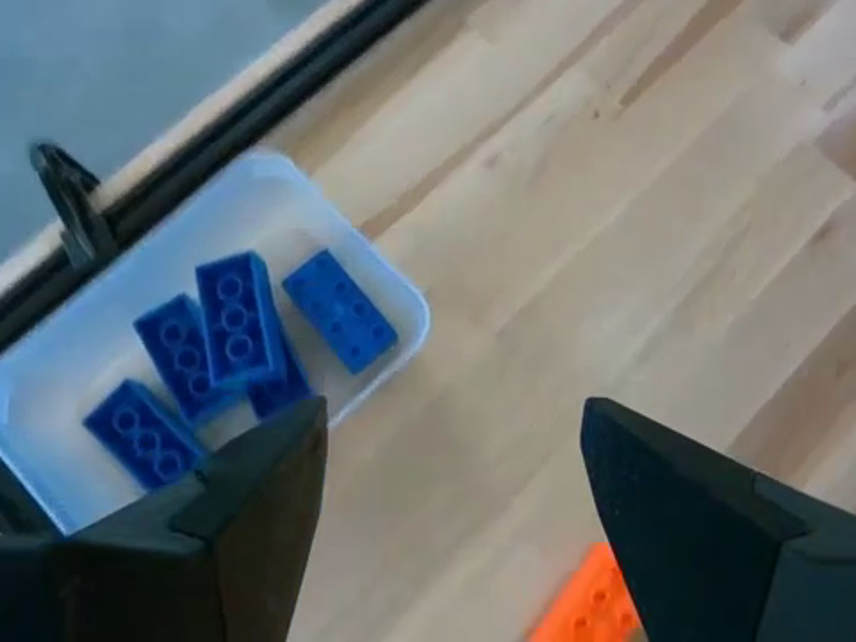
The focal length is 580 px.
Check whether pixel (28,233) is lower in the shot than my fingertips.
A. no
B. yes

A. no

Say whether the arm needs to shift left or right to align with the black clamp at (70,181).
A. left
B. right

A. left

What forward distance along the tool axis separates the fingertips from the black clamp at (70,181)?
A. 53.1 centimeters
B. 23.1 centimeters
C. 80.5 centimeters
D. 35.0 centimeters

B. 23.1 centimeters

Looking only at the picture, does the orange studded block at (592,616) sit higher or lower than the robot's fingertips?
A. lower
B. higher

A. lower

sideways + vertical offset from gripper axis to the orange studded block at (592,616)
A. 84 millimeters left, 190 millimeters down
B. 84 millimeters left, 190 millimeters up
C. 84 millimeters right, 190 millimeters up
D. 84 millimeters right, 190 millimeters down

D. 84 millimeters right, 190 millimeters down

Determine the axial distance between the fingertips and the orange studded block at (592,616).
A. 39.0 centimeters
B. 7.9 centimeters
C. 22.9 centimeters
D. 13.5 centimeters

D. 13.5 centimeters

